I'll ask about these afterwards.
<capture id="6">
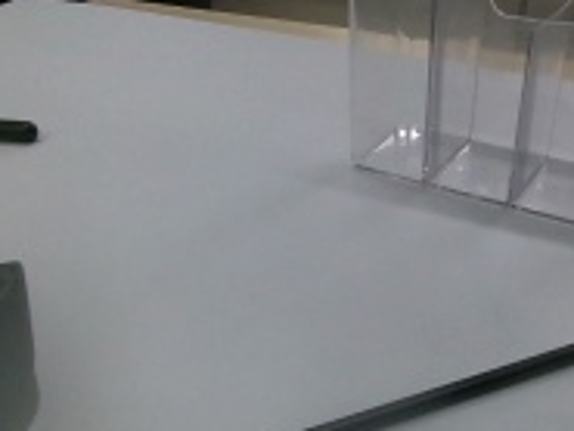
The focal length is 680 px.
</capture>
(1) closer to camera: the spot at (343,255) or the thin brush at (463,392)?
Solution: thin brush at (463,392)
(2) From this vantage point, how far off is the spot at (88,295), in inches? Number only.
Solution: 10.5
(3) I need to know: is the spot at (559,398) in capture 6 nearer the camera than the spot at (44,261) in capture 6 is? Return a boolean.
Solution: true
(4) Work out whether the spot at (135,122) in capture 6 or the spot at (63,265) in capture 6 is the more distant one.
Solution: spot at (135,122) in capture 6
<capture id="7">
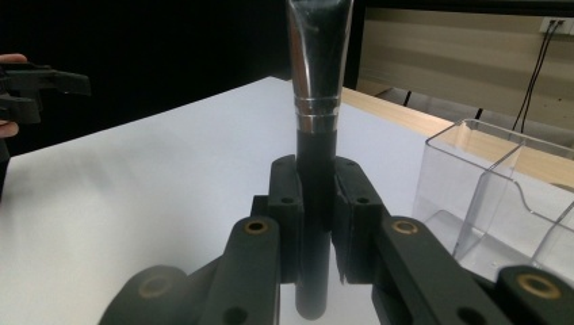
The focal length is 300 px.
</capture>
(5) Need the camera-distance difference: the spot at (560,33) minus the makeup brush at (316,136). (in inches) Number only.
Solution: 37.2
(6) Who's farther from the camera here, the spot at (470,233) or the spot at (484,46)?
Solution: spot at (484,46)
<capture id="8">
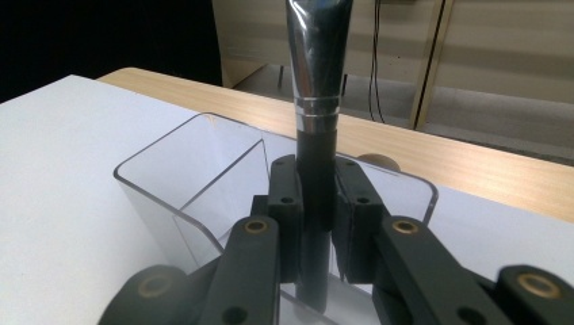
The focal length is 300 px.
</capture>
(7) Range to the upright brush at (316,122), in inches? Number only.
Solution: 3.2
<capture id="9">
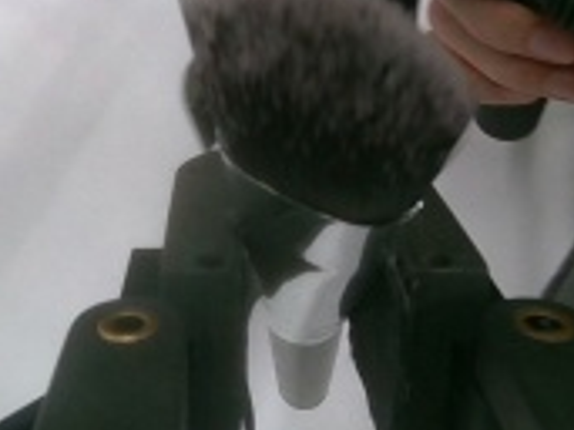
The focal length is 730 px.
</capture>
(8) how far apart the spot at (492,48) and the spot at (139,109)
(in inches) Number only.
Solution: 5.7
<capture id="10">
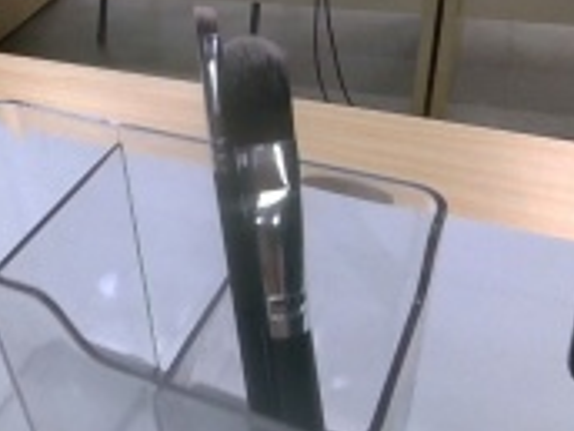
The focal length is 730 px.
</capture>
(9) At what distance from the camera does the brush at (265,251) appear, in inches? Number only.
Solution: 6.6
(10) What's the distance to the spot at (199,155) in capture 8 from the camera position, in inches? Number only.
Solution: 6.6
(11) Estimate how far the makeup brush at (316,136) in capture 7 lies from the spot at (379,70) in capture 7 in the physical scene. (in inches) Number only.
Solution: 67.7
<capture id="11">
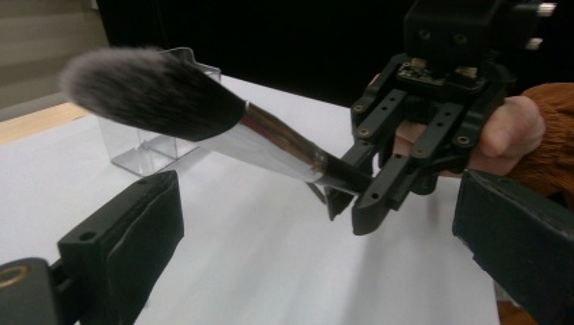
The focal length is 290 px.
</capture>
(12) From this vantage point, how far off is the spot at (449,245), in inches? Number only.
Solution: 10.6
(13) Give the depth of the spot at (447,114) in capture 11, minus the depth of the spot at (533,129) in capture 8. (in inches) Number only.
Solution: -47.1
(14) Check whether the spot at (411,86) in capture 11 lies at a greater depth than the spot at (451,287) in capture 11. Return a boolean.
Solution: false
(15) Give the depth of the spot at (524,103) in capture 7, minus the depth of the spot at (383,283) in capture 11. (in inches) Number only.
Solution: 37.4
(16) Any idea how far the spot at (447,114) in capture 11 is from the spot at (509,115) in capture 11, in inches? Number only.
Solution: 1.2
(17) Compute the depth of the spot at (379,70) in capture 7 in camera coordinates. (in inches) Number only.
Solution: 64.6
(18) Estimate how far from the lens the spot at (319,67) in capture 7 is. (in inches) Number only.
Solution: 2.7
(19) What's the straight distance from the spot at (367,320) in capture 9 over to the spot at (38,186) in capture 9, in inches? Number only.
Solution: 8.0
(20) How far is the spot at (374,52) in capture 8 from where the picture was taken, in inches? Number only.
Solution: 49.0
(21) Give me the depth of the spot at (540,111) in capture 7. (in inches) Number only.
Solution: 46.1
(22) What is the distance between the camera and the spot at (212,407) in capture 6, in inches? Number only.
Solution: 8.3
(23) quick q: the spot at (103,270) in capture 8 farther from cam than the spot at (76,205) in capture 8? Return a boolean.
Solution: false
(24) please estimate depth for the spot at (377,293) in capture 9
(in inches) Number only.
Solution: 3.3
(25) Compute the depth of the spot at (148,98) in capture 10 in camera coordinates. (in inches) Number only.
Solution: 16.9
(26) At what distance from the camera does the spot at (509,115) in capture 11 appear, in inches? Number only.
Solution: 6.1
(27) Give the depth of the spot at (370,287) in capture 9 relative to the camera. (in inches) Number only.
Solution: 3.4
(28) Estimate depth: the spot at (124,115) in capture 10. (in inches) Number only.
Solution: 16.2
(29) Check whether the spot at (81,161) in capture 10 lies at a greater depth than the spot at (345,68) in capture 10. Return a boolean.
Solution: false
